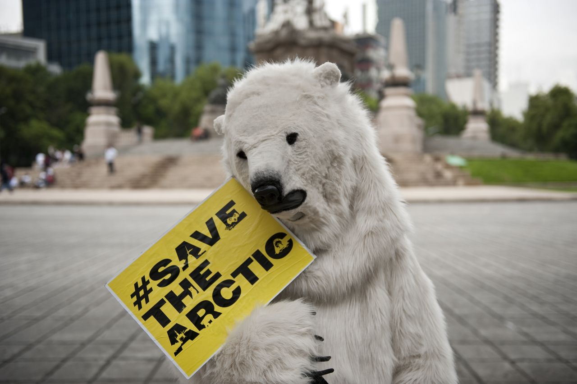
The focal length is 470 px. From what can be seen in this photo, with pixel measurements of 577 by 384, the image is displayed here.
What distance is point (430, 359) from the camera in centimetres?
147

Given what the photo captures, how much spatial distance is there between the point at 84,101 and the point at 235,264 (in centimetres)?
5299

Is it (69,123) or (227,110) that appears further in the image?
(69,123)

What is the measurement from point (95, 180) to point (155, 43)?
2053 inches

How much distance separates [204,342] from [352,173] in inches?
25.5

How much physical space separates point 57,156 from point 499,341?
28406 millimetres

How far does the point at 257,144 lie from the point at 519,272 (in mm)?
5215

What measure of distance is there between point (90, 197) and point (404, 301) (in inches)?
688

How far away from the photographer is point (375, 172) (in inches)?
57.7

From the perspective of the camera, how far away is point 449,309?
4195 mm

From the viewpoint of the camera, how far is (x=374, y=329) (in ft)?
4.61

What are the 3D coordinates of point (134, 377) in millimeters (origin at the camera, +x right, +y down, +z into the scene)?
(-985, 1184, 2994)

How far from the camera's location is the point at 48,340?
3547 millimetres

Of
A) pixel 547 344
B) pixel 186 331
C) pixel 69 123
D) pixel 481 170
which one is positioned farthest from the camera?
pixel 69 123

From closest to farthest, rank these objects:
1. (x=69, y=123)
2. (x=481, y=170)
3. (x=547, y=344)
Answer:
(x=547, y=344) → (x=481, y=170) → (x=69, y=123)

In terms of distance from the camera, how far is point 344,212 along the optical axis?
1.40 meters

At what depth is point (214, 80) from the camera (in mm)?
52594

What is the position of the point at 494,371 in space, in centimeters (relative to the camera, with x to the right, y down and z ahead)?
(133, 116, 302)

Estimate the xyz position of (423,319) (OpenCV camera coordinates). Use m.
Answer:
(0.43, 0.41, 1.50)

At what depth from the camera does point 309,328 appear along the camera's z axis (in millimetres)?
1237

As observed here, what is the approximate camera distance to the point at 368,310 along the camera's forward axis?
141 cm

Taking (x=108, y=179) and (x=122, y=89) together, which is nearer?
(x=108, y=179)

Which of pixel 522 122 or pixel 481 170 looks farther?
pixel 522 122
